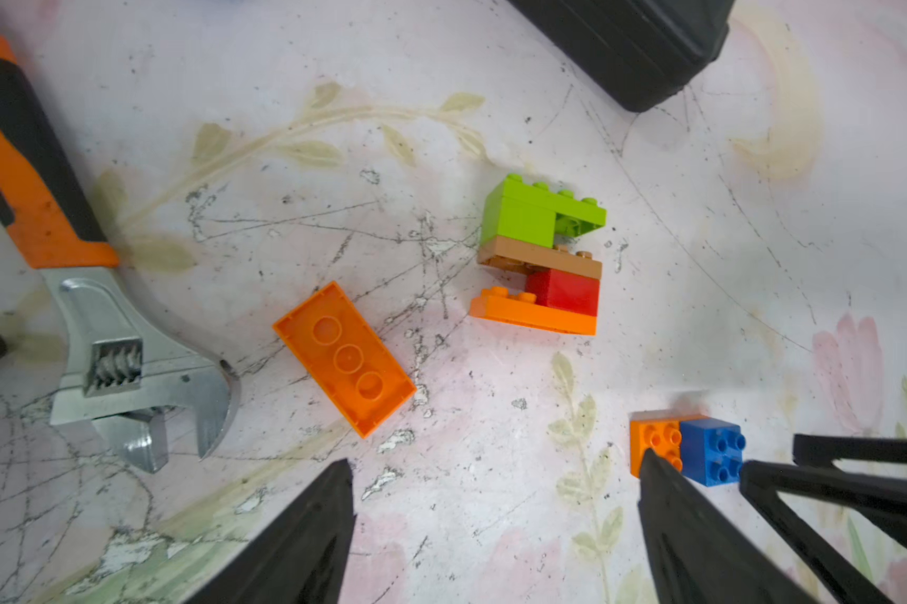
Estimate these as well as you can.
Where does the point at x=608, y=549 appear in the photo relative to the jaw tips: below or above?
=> below
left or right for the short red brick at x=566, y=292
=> right
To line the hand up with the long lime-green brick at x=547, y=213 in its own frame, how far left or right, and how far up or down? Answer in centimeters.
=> right by 2.6, up by 3.3
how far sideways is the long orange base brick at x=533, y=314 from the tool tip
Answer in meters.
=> right by 0.018
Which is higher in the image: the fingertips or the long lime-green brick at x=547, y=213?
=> the long lime-green brick at x=547, y=213
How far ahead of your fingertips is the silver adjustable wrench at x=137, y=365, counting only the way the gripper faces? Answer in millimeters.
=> 48
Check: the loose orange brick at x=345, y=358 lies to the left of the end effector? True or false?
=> true
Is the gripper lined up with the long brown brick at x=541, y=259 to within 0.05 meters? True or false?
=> true
